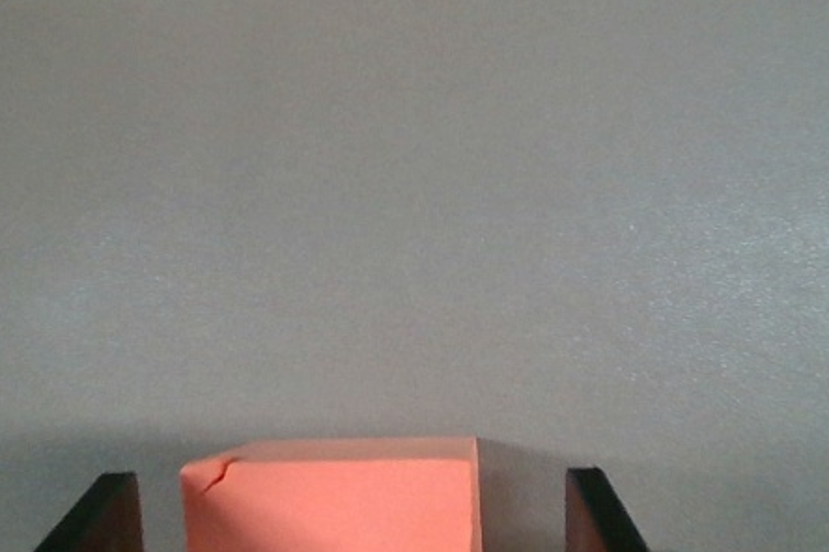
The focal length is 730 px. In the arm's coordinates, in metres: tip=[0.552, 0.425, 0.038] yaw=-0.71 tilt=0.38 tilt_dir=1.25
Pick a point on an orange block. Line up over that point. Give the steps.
Orange block: pixel (333, 551)
Spot straight below the gripper: (354, 481)
Offset right in the image ≈ 0.001 m
Offset up in the image ≈ -0.010 m
Image right, in the arm's axes = (cos(yaw), sin(yaw)) = (cos(-0.71), sin(-0.71)) = (0.758, -0.652)
Image up, in the arm's axes = (-sin(yaw), cos(yaw)) = (0.652, 0.758)
Move = offset right × image right + offset up × image up = 0.001 × (0.758, -0.652) + (-0.010) × (0.652, 0.758) = (-0.006, -0.008) m
Target = tip + move = (0.552, 0.425) + (-0.006, -0.008) = (0.546, 0.417) m
Distance to move = √((-0.006)² + (-0.008)²) = 0.010 m
Lined up to begin with (within 0.02 m)? 0.010 < 0.02, so yes
